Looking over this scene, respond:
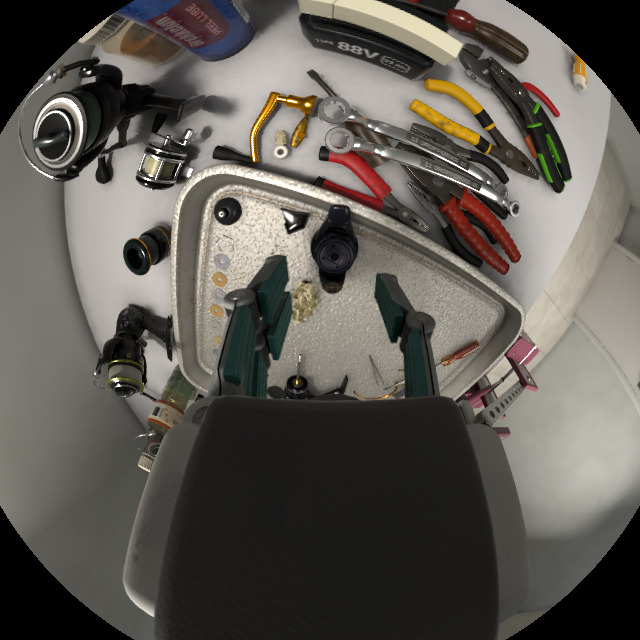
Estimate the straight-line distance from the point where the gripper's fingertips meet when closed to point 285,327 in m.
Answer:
0.03

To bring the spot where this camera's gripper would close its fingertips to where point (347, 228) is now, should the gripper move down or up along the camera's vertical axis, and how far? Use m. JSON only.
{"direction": "up", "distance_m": 0.056}

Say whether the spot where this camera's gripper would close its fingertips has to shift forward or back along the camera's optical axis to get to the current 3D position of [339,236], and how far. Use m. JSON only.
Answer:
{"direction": "forward", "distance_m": 0.033}

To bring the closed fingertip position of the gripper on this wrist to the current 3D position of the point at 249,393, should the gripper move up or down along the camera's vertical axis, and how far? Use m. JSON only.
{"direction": "down", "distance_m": 0.037}

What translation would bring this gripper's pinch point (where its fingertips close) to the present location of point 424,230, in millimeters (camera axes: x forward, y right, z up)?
(42, 86, 68)

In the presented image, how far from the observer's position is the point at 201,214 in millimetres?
173

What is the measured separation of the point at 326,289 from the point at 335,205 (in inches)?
2.74

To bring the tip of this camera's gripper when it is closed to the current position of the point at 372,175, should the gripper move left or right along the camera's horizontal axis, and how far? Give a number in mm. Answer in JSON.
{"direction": "right", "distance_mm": 34}

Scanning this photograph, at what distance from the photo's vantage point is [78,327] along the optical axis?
24.8 cm

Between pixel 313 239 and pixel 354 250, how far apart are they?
37mm

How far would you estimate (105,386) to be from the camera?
355 millimetres

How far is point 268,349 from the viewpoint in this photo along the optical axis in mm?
124

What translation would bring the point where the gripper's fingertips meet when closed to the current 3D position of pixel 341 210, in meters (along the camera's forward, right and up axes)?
(0.008, 0.007, 0.062)

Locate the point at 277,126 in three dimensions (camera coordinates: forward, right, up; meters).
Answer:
(0.131, -0.035, 0.157)

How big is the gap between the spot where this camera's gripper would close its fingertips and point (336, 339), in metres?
0.14

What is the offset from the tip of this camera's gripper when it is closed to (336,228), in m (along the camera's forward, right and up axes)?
(0.043, 0.006, 0.063)

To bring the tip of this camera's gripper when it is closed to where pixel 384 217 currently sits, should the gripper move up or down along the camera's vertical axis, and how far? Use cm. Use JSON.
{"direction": "up", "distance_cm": 6.4}

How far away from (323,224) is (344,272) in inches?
1.72

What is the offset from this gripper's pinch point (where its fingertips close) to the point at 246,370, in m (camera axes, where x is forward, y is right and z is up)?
(-0.062, -0.032, -0.030)

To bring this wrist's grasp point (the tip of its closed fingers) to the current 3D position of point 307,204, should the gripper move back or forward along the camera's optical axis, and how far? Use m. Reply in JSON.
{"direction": "forward", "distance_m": 0.039}
